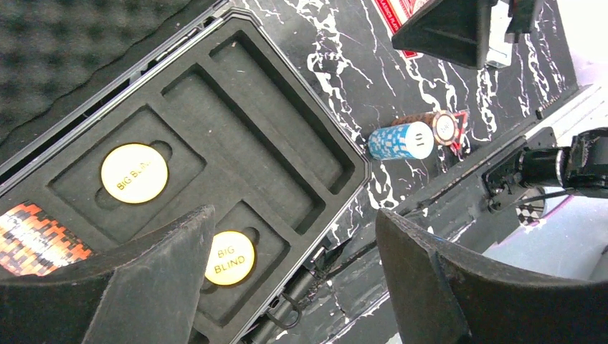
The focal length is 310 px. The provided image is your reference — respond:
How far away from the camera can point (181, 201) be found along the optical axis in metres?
0.25

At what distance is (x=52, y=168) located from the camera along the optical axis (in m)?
0.21

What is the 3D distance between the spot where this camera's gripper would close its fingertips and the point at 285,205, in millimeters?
157

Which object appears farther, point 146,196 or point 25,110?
point 146,196

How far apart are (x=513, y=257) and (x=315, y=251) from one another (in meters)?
0.39

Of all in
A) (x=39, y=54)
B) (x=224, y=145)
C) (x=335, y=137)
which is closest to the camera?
(x=39, y=54)

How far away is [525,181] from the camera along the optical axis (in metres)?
0.49

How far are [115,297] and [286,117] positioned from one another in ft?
0.84

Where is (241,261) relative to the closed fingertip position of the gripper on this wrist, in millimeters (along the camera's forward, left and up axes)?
(134, 50, -62)

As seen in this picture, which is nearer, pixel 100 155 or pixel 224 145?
pixel 100 155

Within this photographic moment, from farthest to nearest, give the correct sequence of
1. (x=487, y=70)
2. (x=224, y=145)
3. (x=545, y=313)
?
(x=487, y=70) > (x=224, y=145) > (x=545, y=313)

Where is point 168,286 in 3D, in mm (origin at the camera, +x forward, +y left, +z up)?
(97, 41, -35)

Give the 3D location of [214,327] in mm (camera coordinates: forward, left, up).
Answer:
(257, 70, -128)

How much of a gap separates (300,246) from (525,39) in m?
0.54

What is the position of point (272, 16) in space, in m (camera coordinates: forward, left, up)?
(0.335, 0.029, 0.172)

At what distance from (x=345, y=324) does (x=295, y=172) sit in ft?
0.68

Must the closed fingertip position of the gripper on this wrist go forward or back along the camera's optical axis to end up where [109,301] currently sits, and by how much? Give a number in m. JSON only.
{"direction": "back", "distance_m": 0.083}

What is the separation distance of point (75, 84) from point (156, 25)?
2.96 inches

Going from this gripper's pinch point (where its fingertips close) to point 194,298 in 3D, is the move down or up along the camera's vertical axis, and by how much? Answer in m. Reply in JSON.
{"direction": "down", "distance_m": 0.031}

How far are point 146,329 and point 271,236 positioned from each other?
0.21m

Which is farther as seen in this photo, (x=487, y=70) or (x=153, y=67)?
(x=487, y=70)

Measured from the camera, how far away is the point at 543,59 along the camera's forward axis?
1.785 feet

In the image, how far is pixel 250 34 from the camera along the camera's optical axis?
0.894 ft

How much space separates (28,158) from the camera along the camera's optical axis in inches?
8.20

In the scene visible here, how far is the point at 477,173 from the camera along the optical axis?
0.47 m

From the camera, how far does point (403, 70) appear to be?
0.41 meters

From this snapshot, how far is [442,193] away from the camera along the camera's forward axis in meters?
0.44
